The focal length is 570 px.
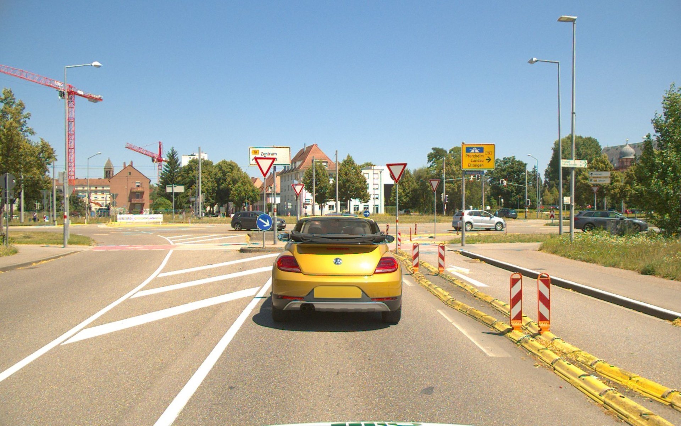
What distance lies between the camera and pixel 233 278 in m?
13.1

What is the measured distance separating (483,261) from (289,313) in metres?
12.5

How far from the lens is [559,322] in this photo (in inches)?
321

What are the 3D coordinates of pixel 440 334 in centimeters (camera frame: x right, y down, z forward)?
(120, 151, 730)

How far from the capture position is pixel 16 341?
7.04 metres

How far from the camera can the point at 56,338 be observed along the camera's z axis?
7152 mm

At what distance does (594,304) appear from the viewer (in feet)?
32.2

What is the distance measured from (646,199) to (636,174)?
1.21m

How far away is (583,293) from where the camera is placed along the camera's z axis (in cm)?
1115

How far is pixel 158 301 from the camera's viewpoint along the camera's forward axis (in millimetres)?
9879

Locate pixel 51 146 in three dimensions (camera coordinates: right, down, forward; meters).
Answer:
(-18.15, -3.70, 35.23)

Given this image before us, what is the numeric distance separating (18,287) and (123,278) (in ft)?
7.24

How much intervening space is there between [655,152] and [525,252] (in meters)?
9.23

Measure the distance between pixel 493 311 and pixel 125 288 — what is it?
7.45 meters

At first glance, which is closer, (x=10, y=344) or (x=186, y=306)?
(x=10, y=344)

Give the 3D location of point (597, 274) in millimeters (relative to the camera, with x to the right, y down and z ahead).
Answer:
(5738, 1414, 13058)

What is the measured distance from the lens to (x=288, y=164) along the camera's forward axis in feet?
83.7

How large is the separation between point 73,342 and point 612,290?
9083 millimetres

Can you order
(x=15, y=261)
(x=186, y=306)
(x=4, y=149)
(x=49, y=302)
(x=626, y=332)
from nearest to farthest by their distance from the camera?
(x=626, y=332)
(x=186, y=306)
(x=49, y=302)
(x=15, y=261)
(x=4, y=149)

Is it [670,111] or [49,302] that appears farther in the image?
[670,111]

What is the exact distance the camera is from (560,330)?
297 inches

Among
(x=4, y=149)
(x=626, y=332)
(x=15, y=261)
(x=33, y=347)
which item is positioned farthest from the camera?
(x=4, y=149)

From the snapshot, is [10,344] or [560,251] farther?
[560,251]
